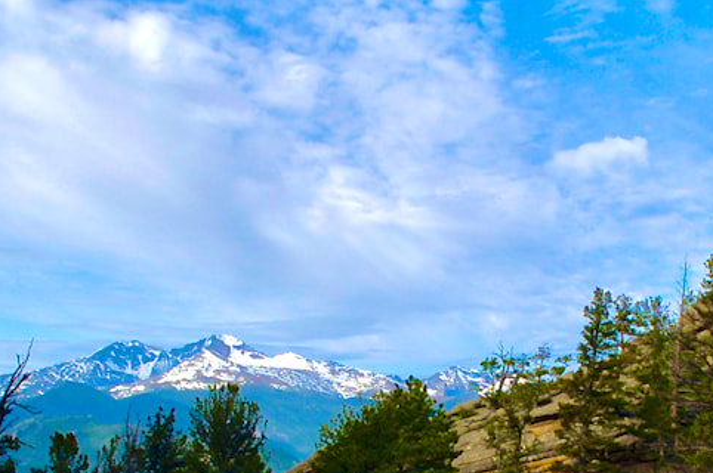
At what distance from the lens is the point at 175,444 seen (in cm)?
7588

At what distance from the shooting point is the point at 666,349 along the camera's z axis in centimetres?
6728

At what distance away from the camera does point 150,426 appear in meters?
75.2

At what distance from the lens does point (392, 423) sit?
65792 millimetres

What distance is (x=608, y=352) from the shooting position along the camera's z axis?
5919 centimetres

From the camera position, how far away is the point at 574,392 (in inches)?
2289

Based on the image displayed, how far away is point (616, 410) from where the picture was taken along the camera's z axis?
5758 cm
